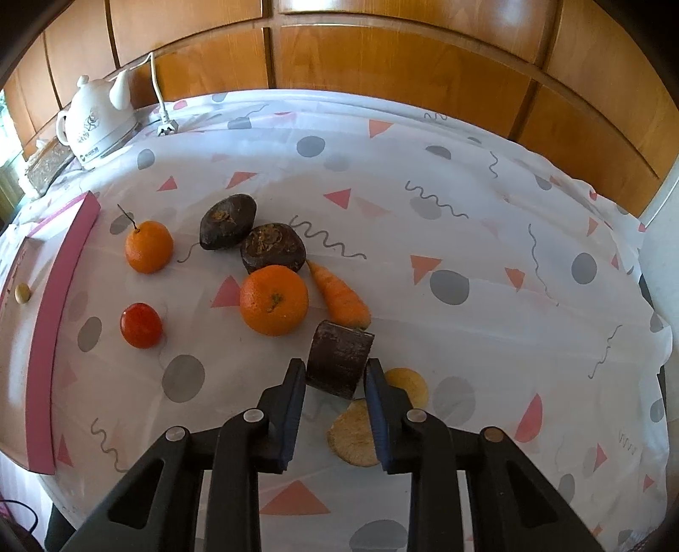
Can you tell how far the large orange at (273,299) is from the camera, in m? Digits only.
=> 0.129
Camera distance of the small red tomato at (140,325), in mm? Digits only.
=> 127
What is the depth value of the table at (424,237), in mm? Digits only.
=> 197
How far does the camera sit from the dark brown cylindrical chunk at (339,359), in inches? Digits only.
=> 4.6
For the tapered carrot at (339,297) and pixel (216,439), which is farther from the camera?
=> tapered carrot at (339,297)
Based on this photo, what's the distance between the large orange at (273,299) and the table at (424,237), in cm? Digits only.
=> 13.2
